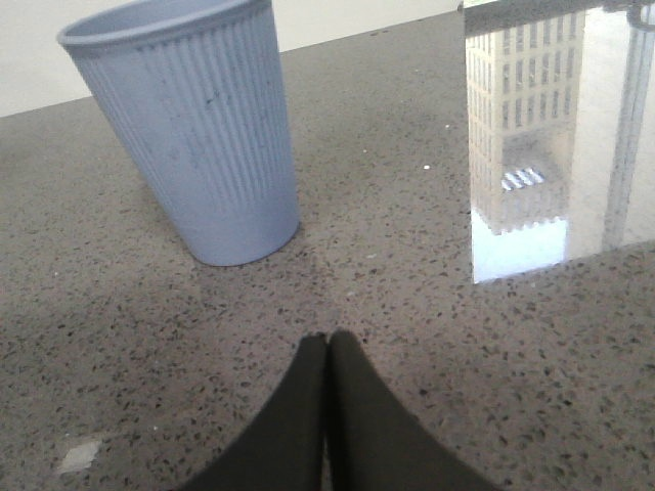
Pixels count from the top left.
The direct distance between the light blue ribbed cup @ (195,134) and pixel (358,303) works out to 8.8 centimeters.
The direct distance between pixel (66,408) and pixel (383,292) works out to 12.2 centimeters.
The direct distance between pixel (305,475) and pixel (535,118) works out to 28.3 centimeters.
The direct distance between pixel (120,331) and pixel (595,289) works out to 18.3 centimeters.
The distance from the camera to the light blue ribbed cup @ (195,134) is 18.4 centimeters.
